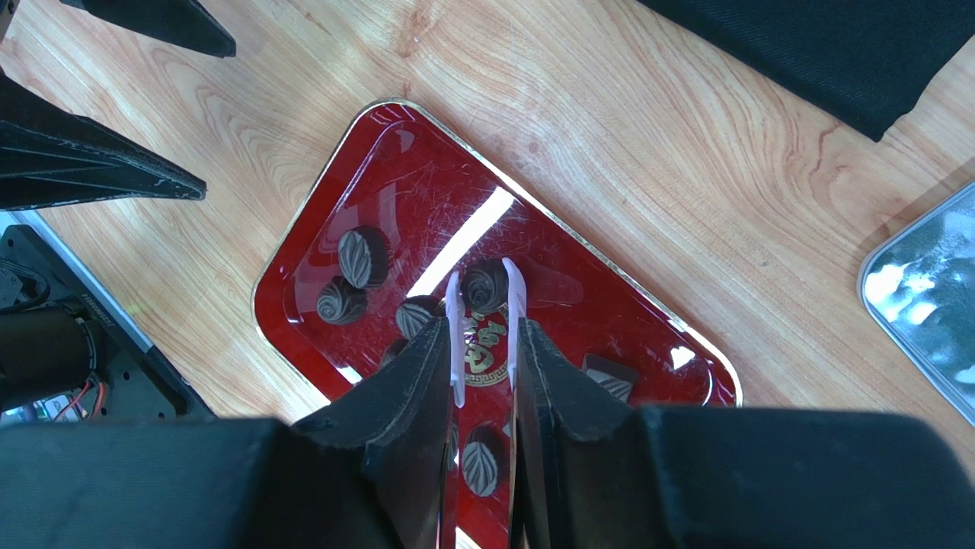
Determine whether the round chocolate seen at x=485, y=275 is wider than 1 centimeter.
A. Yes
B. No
A
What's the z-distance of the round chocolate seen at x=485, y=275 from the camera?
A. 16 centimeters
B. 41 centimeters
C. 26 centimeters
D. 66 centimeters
C
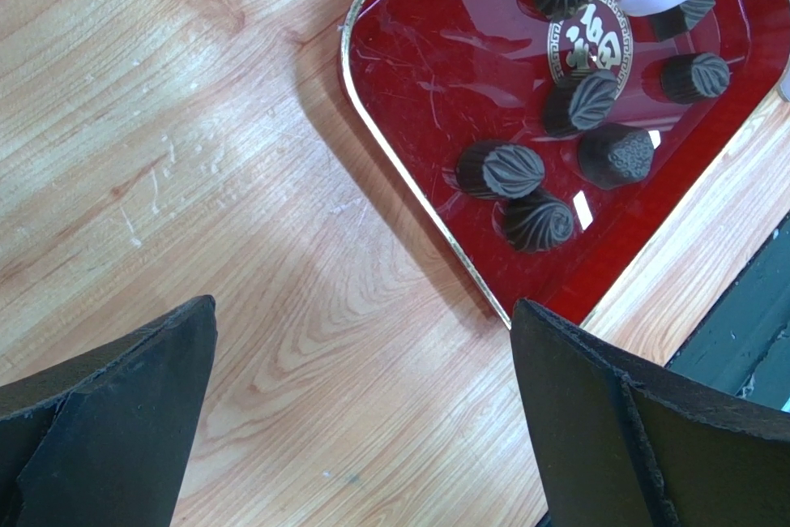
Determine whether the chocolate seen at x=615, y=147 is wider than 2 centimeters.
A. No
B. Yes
B
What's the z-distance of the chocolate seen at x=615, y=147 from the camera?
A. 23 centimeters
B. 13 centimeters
A
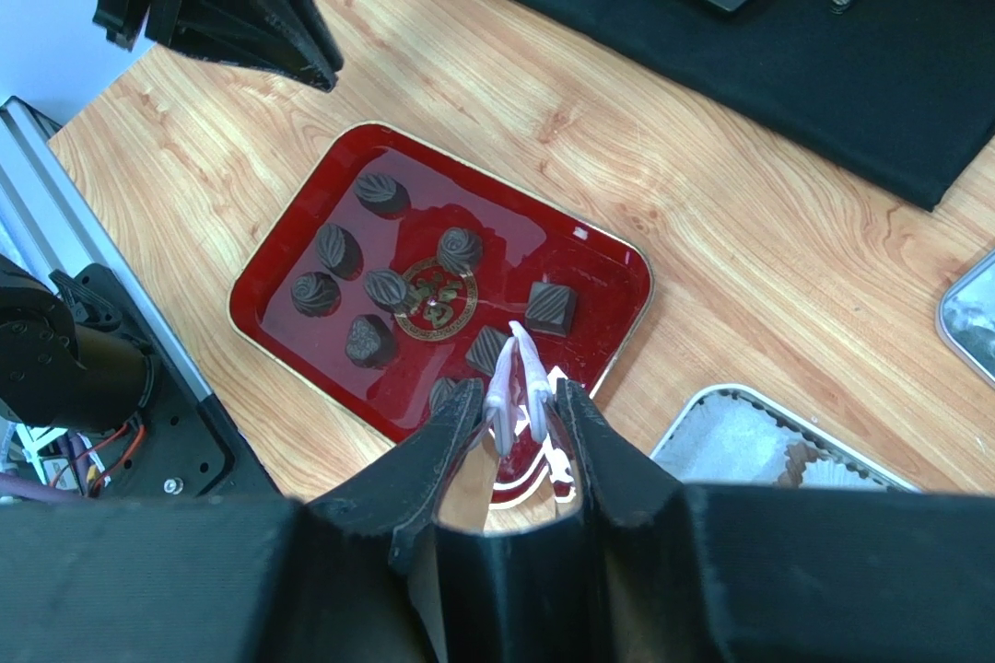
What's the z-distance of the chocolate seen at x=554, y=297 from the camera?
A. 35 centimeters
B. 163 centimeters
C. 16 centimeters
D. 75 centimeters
A
